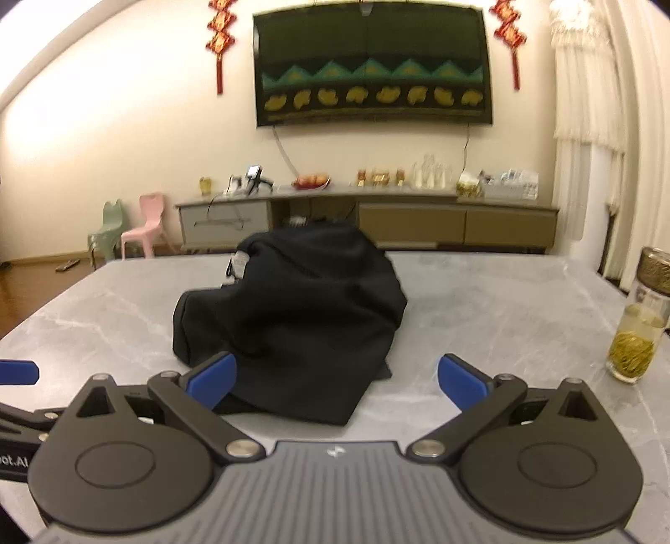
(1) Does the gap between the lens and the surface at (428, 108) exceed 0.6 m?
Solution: Yes
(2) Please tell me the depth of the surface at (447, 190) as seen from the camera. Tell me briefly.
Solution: 1.58 m.
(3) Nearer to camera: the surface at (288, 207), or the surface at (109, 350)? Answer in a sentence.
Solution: The surface at (109, 350) is the nearer one.
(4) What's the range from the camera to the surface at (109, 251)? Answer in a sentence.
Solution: The depth is 2.03 m.
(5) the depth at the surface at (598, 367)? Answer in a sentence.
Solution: The surface at (598, 367) sits about 0.27 m away.
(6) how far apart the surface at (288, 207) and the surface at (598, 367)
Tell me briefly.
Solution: Looks like 1.85 m.
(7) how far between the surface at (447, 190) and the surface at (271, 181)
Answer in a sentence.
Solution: They're about 1.02 m apart.
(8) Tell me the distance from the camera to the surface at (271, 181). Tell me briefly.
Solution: 1.77 m from the camera.
